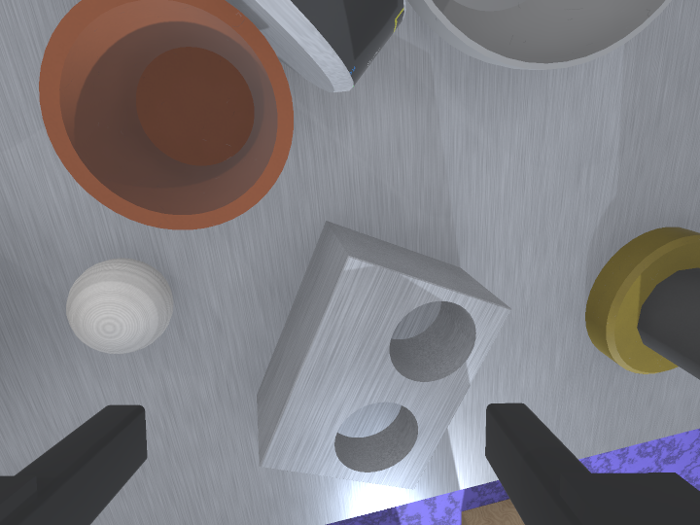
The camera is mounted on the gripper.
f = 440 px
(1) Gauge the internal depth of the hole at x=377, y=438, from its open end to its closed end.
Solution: around 2.3 cm
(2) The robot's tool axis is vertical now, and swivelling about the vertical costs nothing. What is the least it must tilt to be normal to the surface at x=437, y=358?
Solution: around 90 degrees
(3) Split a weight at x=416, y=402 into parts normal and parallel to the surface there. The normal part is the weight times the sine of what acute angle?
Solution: around 90 degrees
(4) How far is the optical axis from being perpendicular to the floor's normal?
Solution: around 66 degrees
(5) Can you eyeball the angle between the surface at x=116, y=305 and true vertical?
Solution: around 65 degrees
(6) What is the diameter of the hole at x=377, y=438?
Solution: around 3.9 cm
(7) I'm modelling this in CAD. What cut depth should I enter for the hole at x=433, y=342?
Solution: around 3.7 cm
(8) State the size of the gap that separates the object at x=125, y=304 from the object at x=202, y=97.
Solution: around 3.7 cm
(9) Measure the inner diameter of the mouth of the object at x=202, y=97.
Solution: around 5.6 cm
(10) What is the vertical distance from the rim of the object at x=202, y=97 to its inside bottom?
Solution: around 6.2 cm
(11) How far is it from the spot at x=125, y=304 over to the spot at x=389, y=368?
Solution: around 10.8 cm
